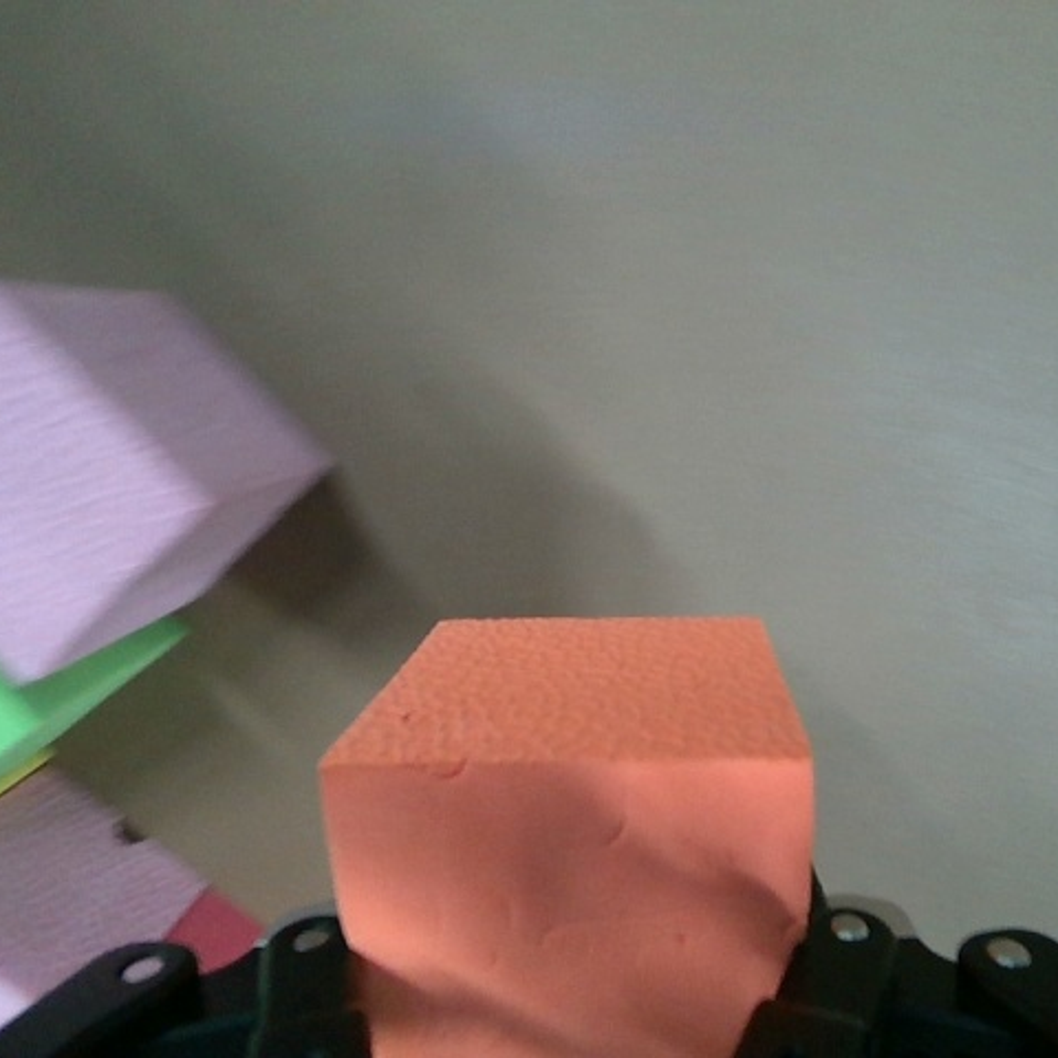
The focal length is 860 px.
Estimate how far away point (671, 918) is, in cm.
10.5
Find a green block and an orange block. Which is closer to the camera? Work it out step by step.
Green block: pixel (1, 721), depth ≈ 18.5 cm
Orange block: pixel (569, 803), depth ≈ 10.2 cm
Comparison: 10.2 < 18.5
Closer: orange block
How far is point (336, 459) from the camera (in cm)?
22.9
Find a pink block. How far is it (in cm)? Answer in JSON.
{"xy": [122, 457], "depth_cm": 16.8}
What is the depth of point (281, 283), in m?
0.220
